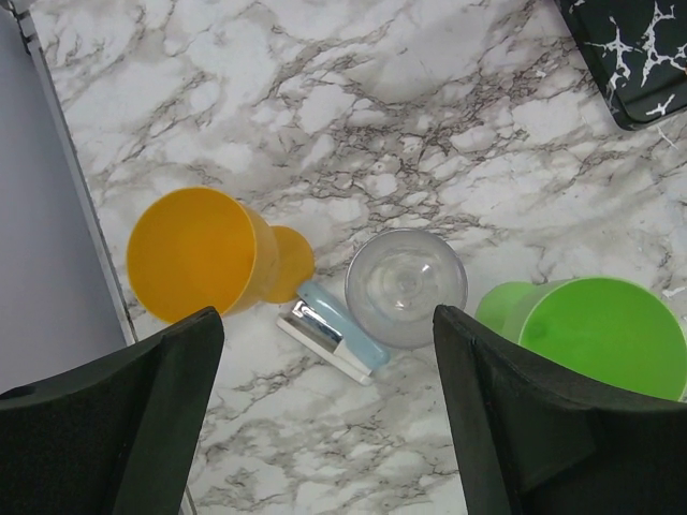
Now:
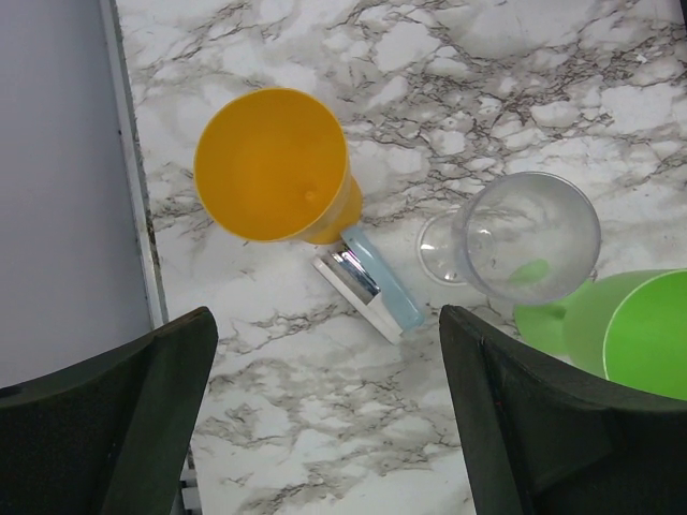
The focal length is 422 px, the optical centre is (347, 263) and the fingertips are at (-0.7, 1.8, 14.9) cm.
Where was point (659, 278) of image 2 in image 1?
[569, 284]
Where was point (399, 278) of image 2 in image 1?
[359, 321]
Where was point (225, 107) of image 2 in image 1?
[149, 208]
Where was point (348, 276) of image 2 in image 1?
[312, 328]
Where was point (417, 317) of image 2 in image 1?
[381, 355]
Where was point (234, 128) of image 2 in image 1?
[160, 227]
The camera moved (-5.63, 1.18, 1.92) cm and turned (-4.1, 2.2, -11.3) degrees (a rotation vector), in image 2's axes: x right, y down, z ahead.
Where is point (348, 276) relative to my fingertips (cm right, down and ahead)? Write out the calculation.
In image 1: (312, 328)
Lens distortion: small
Without the rotation = (312, 328) rotated by (4.1, -2.2, 11.3) degrees = (287, 288)
Shift in x = 287 − 348 = -61 px
Pixels from centre = 287 − 347 = -60 px
Depth = (focal length × move right − pixels from centre × move ahead) ÷ shift = (422 × (-5.63) − (-60) × 1.92) ÷ (-61) = (-2375.86 − (-115.2)) ÷ (-61) = -2260.66 ÷ (-61) = 37.1 cm
Right of the camera = (x − centre x) × depth ÷ focal length = (348 − 347) × 37.1 ÷ 422 = 0.1 cm
Down from the camera = (y − centre y) × depth ÷ focal length = (276 − 263) × 37.1 ÷ 422 = 1.1 cm
From the fingertips = (right, down, depth) − fingertips = (0.1, 1.1, 37.1) − (-0.7, 1.8, 14.9) = (0.8, -0.7, 22.2) cm
Would the fingertips close on that exact spot? no
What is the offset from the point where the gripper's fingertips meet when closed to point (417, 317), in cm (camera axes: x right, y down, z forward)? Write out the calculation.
In image 1: (381, 355)
Lens distortion: small
Without the rotation = (381, 355) rotated by (4.1, -2.2, 11.3) degrees = (349, 327)
Shift in x = 349 − 417 = -68 px
Pixels from centre = 349 − 347 = 2 px
Depth = (focal length × move right − pixels from centre × move ahead) ÷ shift = (422 × (-5.63) − 2 × 1.92) ÷ (-68) = (-2375.86 − 3.84) ÷ (-68) = -2379.7 ÷ (-68) = 35.0 cm
Right of the camera = (x − centre x) × depth ÷ focal length = (417 − 347) × 35.0 ÷ 422 = 5.8 cm
Down from the camera = (y − centre y) × depth ÷ focal length = (317 − 263) × 35.0 ÷ 422 = 4.5 cm
From the fingertips = (right, down, depth) − fingertips = (5.8, 4.5, 35.0) − (-0.7, 1.8, 14.9) = (6.5, 2.7, 20.1) cm
Would the fingertips close on that exact spot? no
